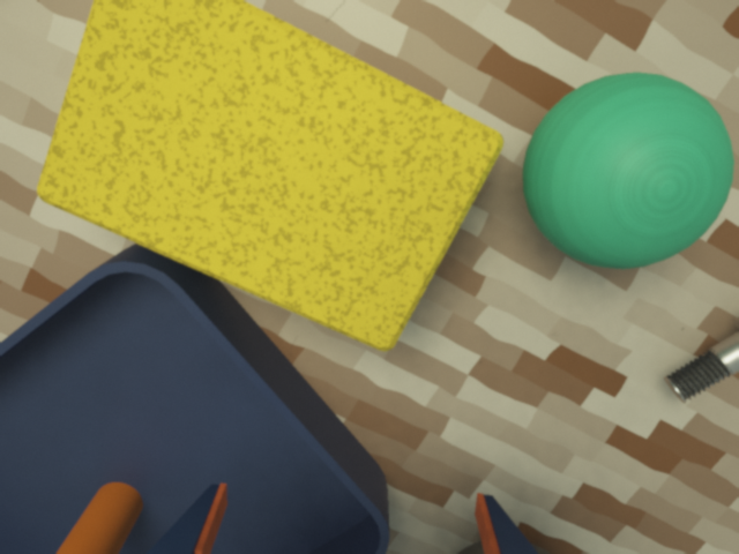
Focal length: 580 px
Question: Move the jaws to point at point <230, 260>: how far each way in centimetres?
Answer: 3.5 left / 7.7 up

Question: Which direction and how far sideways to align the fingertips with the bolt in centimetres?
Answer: 12.8 right

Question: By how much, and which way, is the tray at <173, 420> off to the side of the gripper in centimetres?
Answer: 7.1 left

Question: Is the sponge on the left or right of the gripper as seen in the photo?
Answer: left

